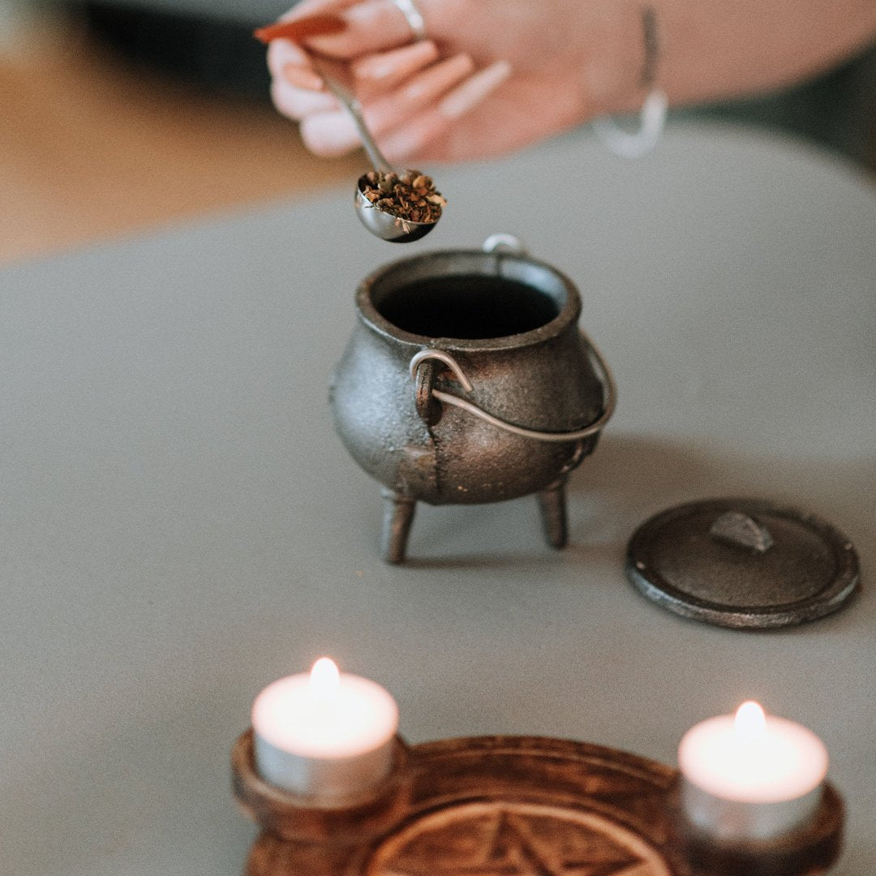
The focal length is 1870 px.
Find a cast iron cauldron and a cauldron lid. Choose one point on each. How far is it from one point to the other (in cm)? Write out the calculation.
Cast iron cauldron: at (469, 384), depth ≈ 56.3 cm
Cauldron lid: at (742, 563), depth ≈ 59.4 cm
Offset in the image plane ≈ 10.4 cm
Depth offset = 59.4 - 56.3 = 3.1 cm
Total distance = √(offset in the image plane² + depth offset²) = √(10.4² + 3.1²) = 10.9 cm
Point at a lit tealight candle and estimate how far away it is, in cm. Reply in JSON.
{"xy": [750, 775], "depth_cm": 46.6}
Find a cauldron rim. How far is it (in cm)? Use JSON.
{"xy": [468, 343], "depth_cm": 56.4}
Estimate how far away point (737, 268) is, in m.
0.816
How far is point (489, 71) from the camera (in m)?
0.777
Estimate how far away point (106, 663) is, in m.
0.571
